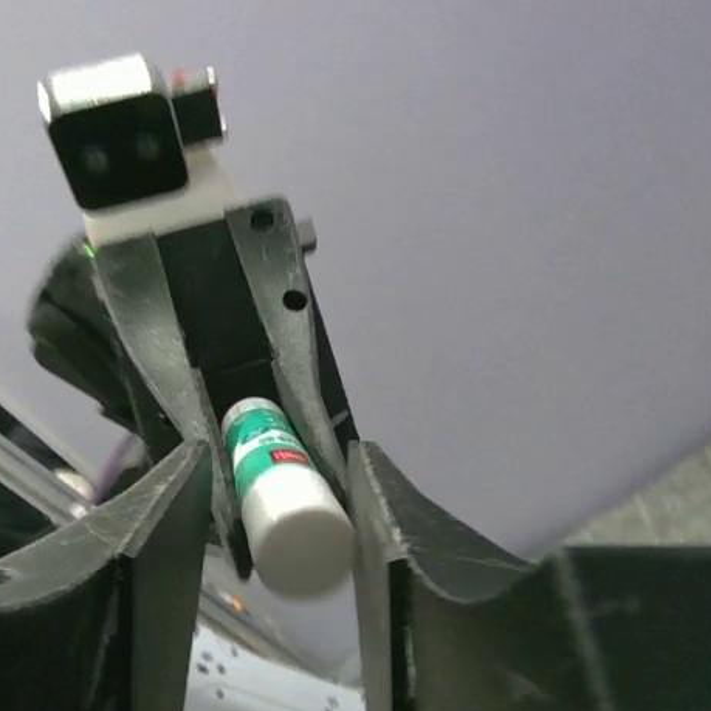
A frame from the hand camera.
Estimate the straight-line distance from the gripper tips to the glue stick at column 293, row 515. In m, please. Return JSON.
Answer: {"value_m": 0.015}
